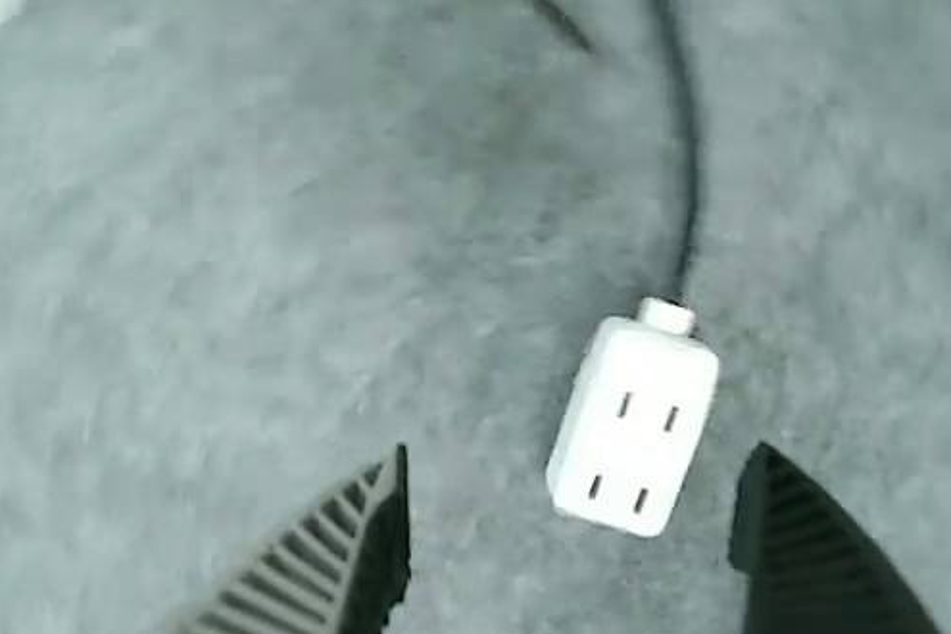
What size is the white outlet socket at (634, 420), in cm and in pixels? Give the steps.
Actual size ≈ 5.3 cm
Edge pixels: (600, 522), (673, 304)
Size in pixels = √((673 − 600)² + (522 − 304)²) = 230 px
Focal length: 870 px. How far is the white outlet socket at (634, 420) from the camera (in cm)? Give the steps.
Depth = focal length × actual size ÷ size in pixels = 870 × 5.3 ÷ 230 = 20.0 cm
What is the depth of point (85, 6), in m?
0.202
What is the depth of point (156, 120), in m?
0.209
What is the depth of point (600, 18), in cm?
19.4
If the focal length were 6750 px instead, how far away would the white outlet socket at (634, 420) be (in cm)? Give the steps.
Depth = focal length × actual size ÷ size in pixels = 6750 × 5.3 ÷ 230 = 155.5 cm
